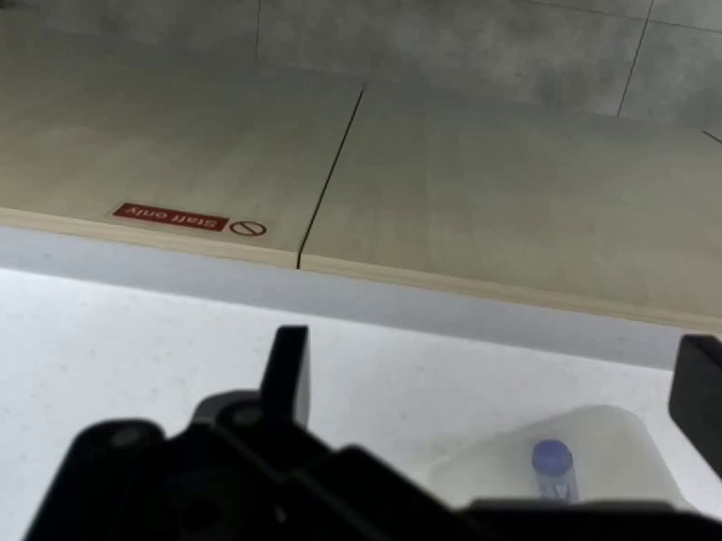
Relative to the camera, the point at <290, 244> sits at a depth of 41.2 cm.
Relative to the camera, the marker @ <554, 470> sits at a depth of 31.4 cm.
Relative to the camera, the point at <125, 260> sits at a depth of 33.9 cm.
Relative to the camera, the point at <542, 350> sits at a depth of 31.3 cm.
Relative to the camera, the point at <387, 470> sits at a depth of 9.4 cm.
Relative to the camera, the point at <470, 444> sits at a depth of 33.7 cm.
